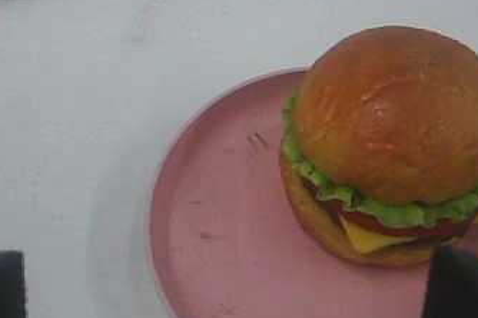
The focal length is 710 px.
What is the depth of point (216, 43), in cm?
50.1
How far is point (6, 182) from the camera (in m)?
0.427
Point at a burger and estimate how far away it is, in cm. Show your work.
Location: (397, 149)
Opposite edges: (368, 29), (418, 263)
Size in pixels = √((418 − 368)² + (263 − 29)²) = 239 px
Physical size ≈ 12.1 cm
Distance = focal length × physical size ÷ size in pixels = 710 × 12.1 ÷ 239 = 35.9 cm
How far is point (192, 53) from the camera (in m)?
0.495
